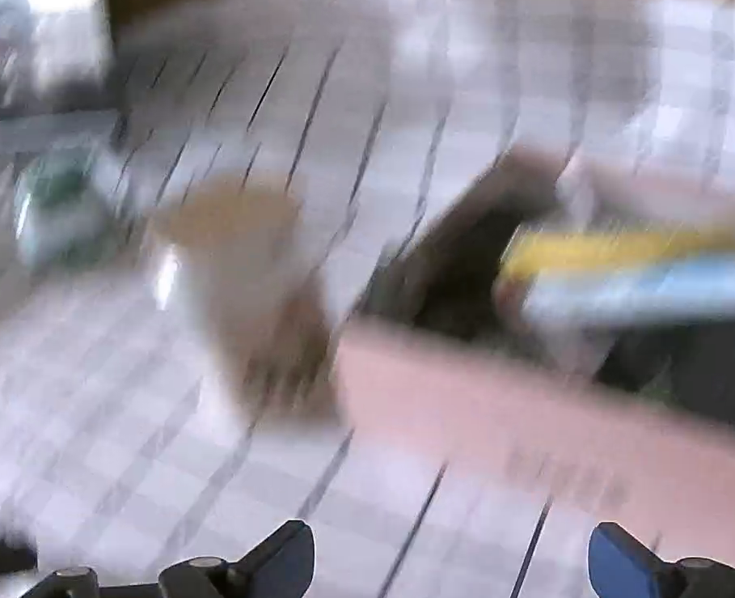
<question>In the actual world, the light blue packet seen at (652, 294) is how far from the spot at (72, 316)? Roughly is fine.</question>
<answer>approximately 0.37 m</answer>
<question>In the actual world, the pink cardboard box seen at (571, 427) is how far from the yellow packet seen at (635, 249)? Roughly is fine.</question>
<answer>approximately 0.07 m</answer>
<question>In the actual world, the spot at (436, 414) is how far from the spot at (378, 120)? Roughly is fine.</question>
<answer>approximately 0.26 m</answer>
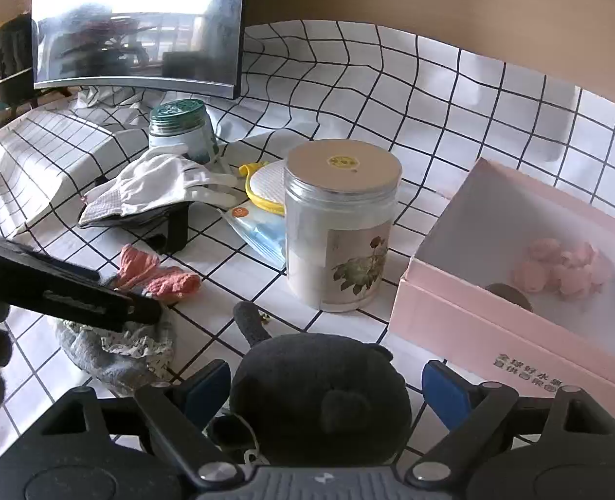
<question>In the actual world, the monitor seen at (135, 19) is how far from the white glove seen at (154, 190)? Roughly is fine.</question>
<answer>approximately 0.30 m</answer>
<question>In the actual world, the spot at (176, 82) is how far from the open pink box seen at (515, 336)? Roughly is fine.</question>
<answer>approximately 0.45 m</answer>
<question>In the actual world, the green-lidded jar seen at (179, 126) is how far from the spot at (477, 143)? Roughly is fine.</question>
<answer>approximately 0.32 m</answer>
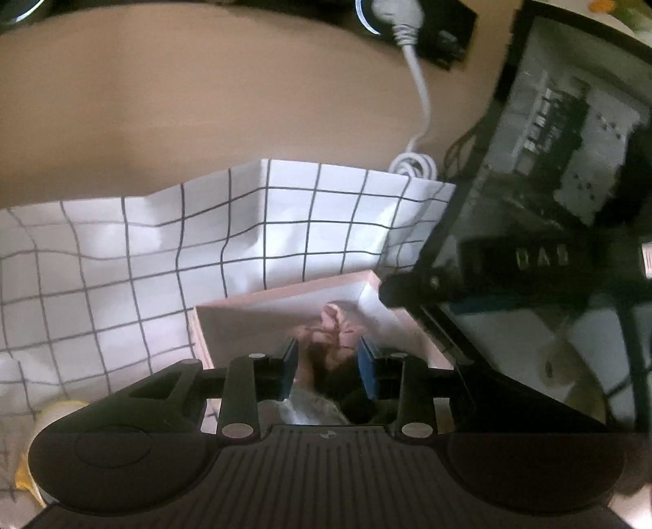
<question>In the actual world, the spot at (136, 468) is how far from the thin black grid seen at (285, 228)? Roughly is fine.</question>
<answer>approximately 0.28 m</answer>
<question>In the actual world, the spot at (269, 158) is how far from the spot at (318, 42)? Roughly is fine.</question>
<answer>approximately 0.12 m</answer>
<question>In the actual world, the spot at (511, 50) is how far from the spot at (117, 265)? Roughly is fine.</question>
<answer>approximately 0.42 m</answer>
